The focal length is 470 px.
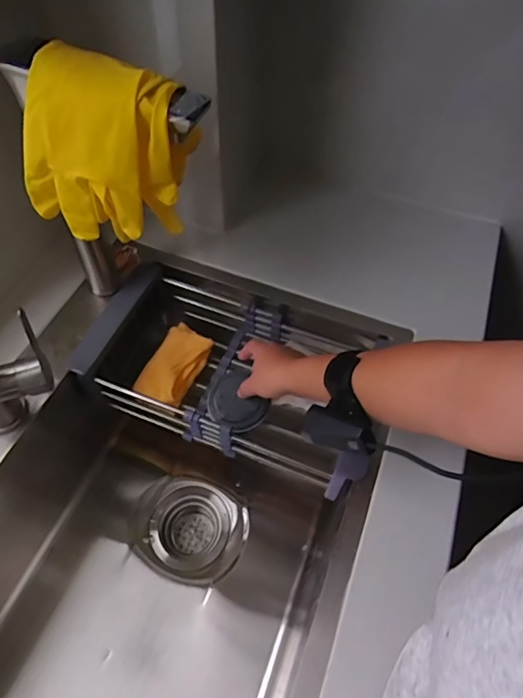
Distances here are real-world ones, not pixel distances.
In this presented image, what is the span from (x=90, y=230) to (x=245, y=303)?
241 millimetres

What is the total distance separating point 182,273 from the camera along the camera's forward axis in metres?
0.664

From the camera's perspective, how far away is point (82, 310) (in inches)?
24.94

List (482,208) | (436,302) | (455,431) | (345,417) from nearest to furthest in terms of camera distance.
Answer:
(455,431), (345,417), (482,208), (436,302)

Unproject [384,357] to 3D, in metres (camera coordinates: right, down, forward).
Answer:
(0.111, 0.007, 0.423)

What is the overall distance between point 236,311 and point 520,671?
1.768 ft

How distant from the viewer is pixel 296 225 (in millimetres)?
964

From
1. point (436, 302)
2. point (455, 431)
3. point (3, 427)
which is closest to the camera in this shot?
point (455, 431)

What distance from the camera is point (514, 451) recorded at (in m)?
0.324

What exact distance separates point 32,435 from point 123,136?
584 millimetres

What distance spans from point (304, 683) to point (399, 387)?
11.20 inches

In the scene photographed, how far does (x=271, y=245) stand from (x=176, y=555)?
63.3 centimetres

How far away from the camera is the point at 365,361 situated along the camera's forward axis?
0.439 metres

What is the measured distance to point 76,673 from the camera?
557mm

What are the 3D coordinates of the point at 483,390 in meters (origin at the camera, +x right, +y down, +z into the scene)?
(0.157, 0.029, 0.335)

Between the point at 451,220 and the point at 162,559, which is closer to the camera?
the point at 162,559

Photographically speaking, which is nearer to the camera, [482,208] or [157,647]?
[157,647]

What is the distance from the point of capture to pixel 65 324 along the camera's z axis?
2.016 feet

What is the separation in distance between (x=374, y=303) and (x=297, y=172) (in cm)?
32.9

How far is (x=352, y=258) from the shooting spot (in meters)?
0.948

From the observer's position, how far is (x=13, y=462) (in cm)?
77.5

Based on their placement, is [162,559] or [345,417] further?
[162,559]

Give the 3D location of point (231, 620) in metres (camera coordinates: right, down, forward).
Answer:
(-0.038, 0.341, 0.603)
